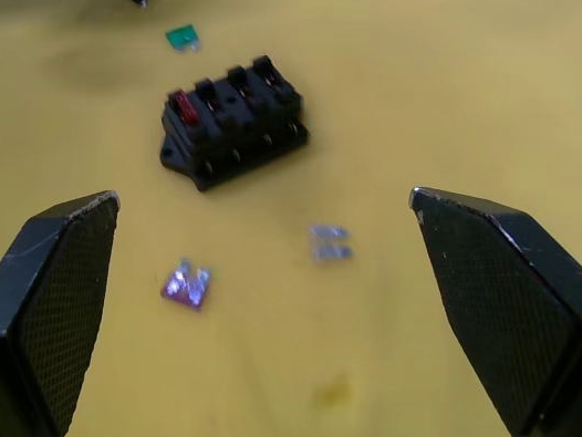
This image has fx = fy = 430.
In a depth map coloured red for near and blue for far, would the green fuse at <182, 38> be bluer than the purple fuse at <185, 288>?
yes
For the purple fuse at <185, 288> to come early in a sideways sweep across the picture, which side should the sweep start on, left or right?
left
